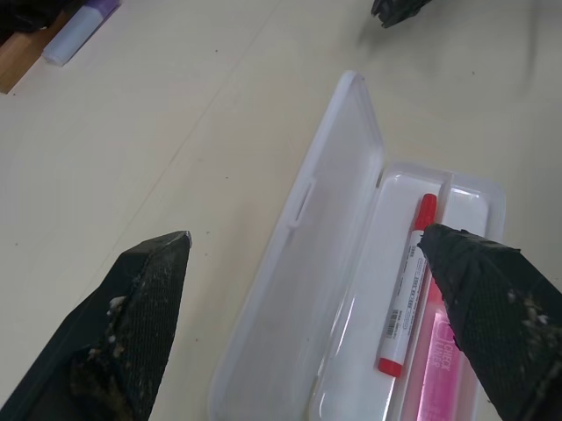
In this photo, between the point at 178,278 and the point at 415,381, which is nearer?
the point at 178,278

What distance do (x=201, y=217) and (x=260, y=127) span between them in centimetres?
9.7

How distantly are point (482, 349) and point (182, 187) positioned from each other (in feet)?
0.86

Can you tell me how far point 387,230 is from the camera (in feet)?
0.81

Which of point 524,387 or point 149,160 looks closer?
point 524,387

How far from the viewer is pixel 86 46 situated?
1.302 ft

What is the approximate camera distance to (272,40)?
35.4 cm

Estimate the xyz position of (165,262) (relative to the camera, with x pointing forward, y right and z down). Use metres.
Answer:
(0.082, -0.027, 0.012)

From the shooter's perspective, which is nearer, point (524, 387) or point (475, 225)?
point (524, 387)

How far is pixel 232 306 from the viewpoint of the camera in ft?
0.81

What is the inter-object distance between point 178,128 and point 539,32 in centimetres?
33.7

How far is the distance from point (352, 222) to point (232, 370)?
0.14m

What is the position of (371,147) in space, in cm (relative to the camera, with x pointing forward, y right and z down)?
(25.5, 6.6, -4.8)

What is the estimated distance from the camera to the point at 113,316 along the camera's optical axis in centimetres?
6.1

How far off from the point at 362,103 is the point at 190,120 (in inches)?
6.84

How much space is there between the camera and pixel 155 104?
0.34m

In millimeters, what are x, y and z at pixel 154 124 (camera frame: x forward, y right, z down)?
(331, -120, -84)

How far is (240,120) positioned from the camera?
317mm

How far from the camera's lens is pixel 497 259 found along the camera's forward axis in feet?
0.24

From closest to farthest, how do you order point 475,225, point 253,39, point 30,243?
1. point 475,225
2. point 30,243
3. point 253,39

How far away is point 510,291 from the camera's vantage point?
6.6cm

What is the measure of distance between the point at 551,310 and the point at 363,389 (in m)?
0.17

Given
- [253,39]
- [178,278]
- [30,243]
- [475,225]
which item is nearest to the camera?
[178,278]
